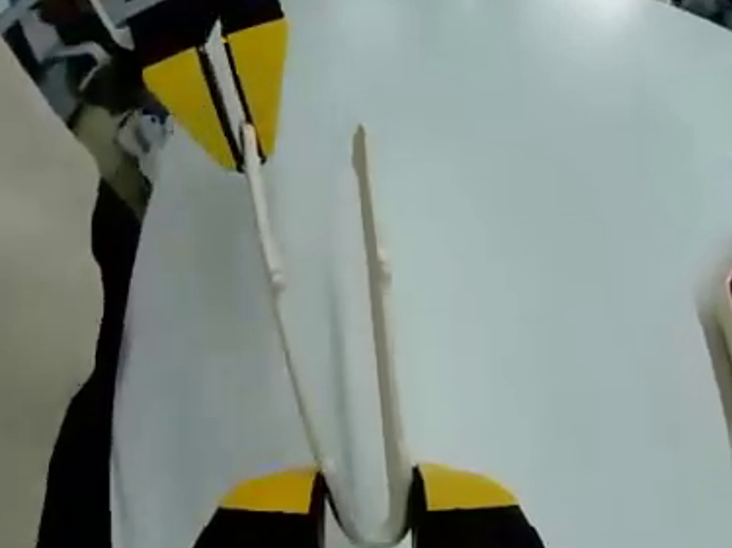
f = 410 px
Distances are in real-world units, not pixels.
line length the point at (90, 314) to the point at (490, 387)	23.3cm
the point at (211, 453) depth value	19.3cm
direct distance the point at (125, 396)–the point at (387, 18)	44.5cm
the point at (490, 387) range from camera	21.0cm
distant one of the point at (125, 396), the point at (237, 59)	the point at (125, 396)
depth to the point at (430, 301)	23.5cm
